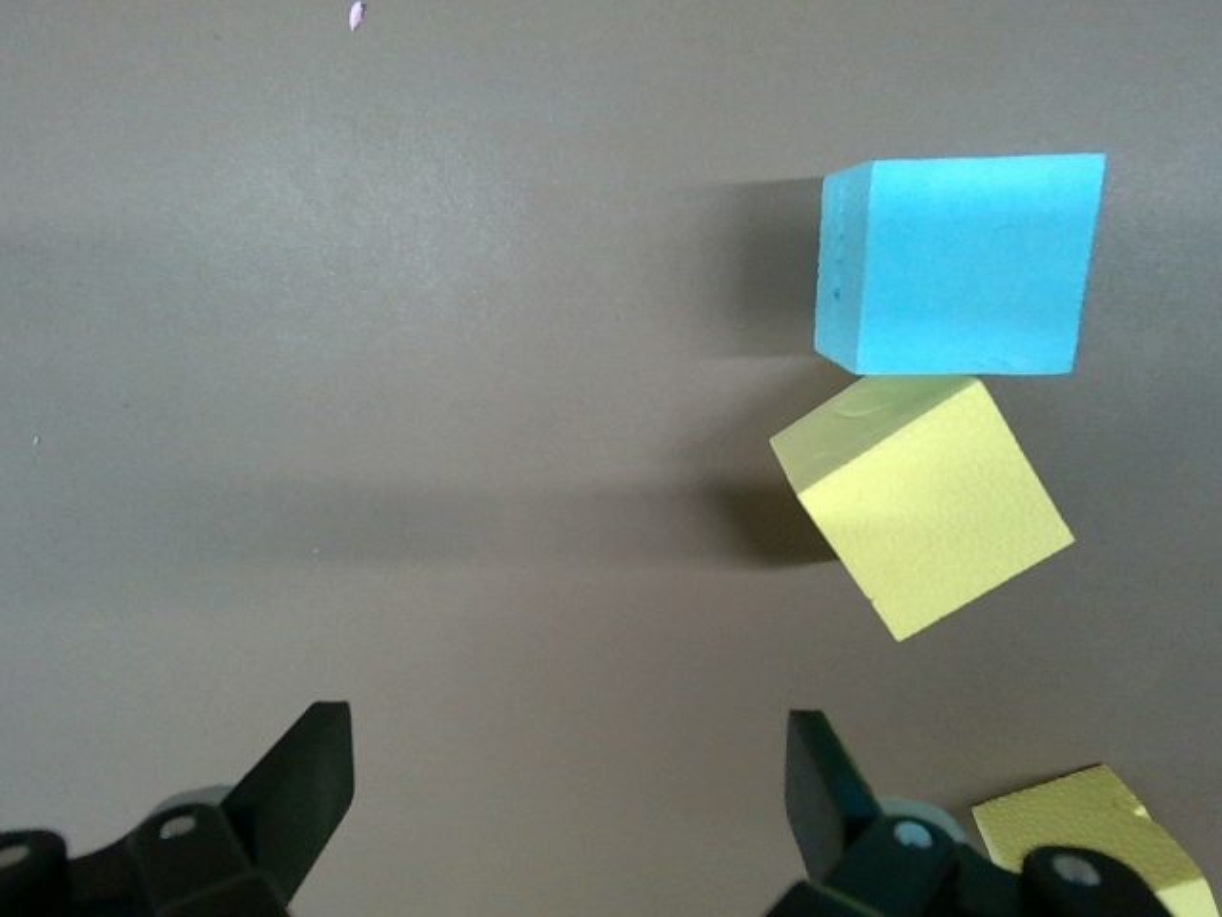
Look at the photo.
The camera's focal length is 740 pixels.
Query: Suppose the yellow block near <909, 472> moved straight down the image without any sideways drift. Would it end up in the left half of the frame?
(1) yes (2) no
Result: (2)
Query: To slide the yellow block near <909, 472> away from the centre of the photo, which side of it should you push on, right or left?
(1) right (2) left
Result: (2)
